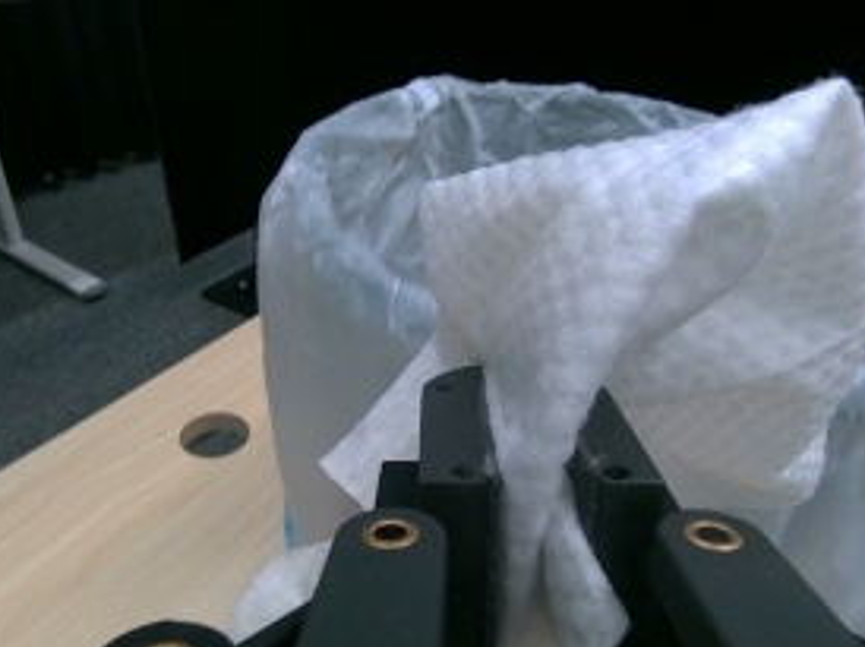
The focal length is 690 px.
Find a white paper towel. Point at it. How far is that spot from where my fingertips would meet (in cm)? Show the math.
Where the fingertips would meet: pixel (510, 418), depth ≈ 11.2 cm
White paper towel: pixel (655, 266), depth ≈ 8.2 cm
Forward = object depth − fingertip depth = 8.2 − 11.2 = -3.0 cm
Right of the fingertips ≈ 1.4 cm
Down from the fingertips ≈ -2.0 cm
Distance = √(forward² + right² + down²) = √((-3.0)² + 1.4² + (-2.0)²) = 3.9 cm
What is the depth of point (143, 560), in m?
0.410
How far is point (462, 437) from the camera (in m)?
0.087
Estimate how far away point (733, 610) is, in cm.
6.0
